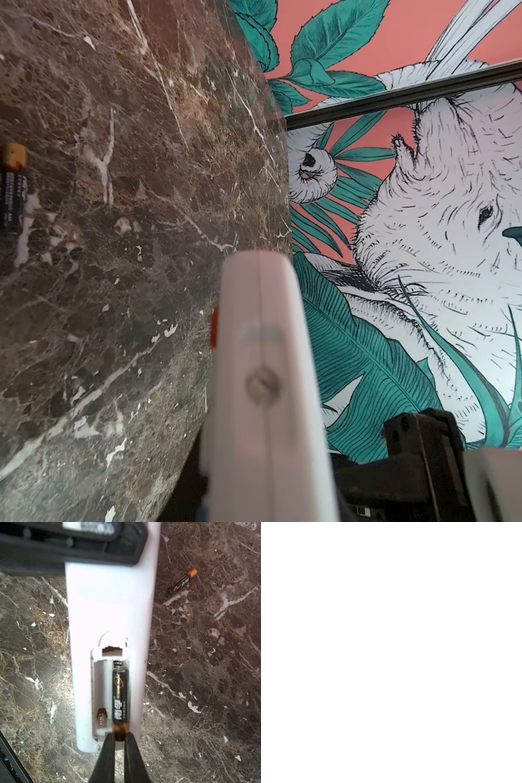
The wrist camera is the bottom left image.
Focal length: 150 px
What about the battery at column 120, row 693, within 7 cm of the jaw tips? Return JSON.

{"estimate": true}

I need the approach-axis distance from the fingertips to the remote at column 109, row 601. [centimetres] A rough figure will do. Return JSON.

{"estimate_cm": 2}

